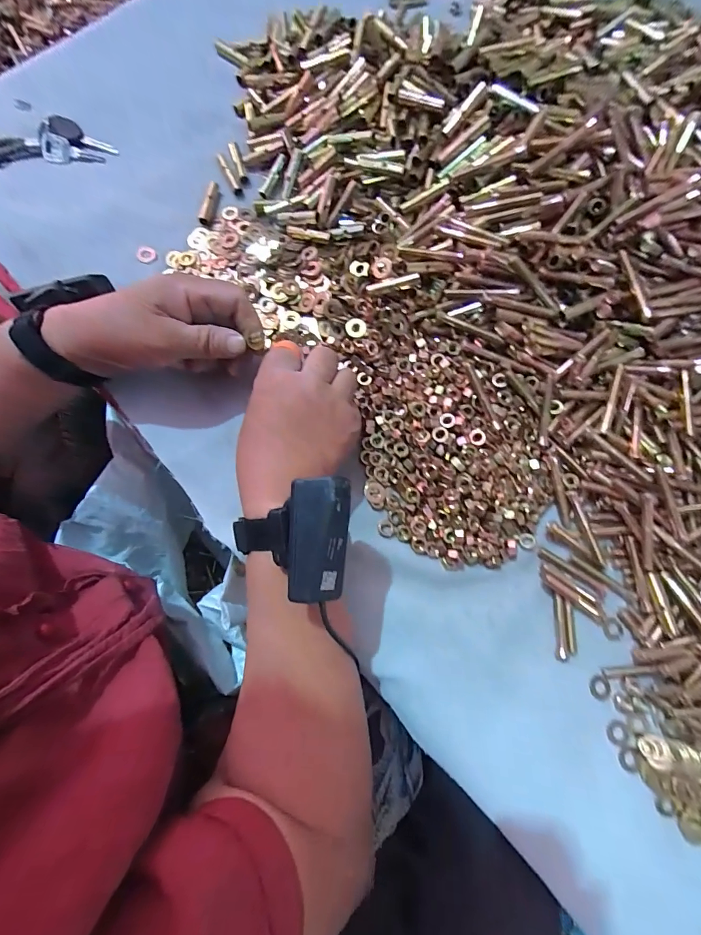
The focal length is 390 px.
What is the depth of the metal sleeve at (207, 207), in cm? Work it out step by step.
Endpoints: (216, 183), (203, 225)
Actual span ~ 4.2 cm
Apparent span = sqrt((216 - 203)**2 + (225 - 183)**2) = 44 px
Depth = focal length * actual span / apparent span = 390 * 4.2 / 44 = 37.2 cm
